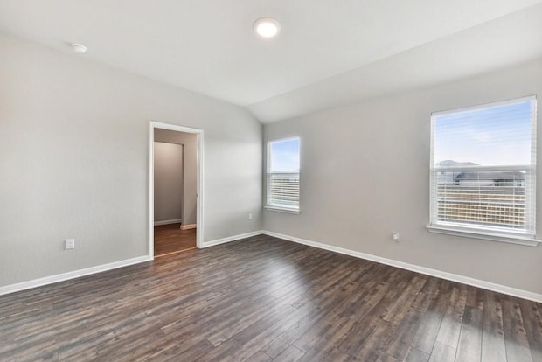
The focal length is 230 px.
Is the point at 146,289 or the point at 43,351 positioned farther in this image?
the point at 146,289

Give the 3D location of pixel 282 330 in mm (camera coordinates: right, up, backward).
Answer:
(99, -1263, -1983)

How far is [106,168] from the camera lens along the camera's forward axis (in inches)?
126

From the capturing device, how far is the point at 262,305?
2.37 meters

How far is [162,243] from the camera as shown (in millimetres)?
4590

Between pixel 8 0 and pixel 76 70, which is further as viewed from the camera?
pixel 76 70

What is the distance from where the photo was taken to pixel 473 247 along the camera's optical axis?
9.28ft

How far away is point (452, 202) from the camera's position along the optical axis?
304cm

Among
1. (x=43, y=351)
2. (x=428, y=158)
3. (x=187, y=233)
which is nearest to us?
(x=43, y=351)

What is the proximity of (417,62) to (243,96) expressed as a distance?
2.76 m

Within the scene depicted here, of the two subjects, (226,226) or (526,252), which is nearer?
(526,252)

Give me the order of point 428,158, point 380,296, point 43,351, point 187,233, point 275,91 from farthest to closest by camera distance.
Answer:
point 187,233 > point 275,91 > point 428,158 > point 380,296 > point 43,351

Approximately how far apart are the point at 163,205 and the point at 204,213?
286cm

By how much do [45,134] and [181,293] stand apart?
247 centimetres

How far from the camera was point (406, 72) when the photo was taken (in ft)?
9.75

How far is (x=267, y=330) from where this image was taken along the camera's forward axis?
6.47 ft

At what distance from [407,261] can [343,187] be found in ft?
4.70

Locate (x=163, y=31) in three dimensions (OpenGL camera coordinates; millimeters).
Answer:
(-1106, 1548, -2379)

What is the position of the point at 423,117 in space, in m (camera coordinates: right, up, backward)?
(2.10, 0.87, -3.19)

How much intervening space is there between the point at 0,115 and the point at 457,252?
5.52 meters

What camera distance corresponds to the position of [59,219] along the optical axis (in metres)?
2.86

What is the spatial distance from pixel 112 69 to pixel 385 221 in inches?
178

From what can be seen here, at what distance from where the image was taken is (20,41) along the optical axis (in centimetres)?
258
